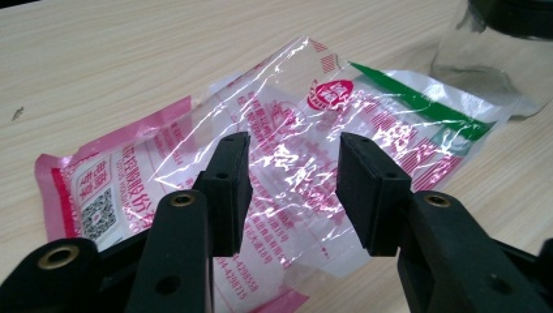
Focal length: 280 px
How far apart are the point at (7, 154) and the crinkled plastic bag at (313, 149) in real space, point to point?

roughly 21.4 cm

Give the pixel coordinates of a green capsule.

not found

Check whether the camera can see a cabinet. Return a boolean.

false

